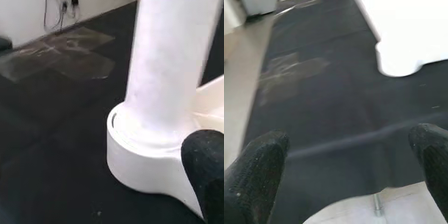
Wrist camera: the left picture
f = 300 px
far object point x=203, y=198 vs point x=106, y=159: point x=106, y=159
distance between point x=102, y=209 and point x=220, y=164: 4.6 in
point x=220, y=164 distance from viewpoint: 3.2 in
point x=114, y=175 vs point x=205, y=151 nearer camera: point x=205, y=151
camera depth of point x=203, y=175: 3.4 in
